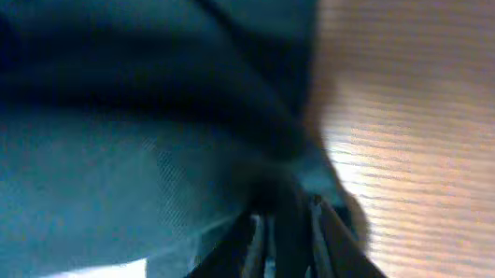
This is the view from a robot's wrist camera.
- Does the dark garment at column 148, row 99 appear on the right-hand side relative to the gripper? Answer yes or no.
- No.
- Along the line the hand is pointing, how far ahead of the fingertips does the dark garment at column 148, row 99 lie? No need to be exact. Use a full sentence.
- The remaining forward travel before the fingers are even with the dark garment at column 148, row 99 is 6cm.
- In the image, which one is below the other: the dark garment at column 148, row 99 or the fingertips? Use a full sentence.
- In the image, the fingertips are below the dark garment at column 148, row 99.
